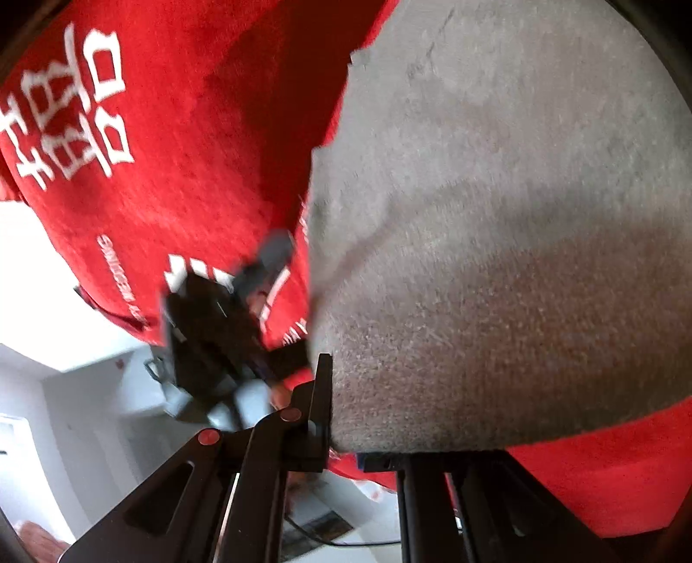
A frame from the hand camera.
Question: Is the spot at (x=242, y=114) further back in the scene than the spot at (x=185, y=199)? Return a boolean.
Answer: false

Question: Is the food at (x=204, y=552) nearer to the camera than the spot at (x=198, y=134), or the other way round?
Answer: no food in view

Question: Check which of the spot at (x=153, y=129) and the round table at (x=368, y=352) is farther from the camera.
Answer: not in view

Question: The spot at (x=311, y=131) — depth in metres?
Answer: 0.257

Question: Where in the image do you see a red blanket, and how far from the camera (in metres)?
Answer: (x=151, y=174), 0.242 m

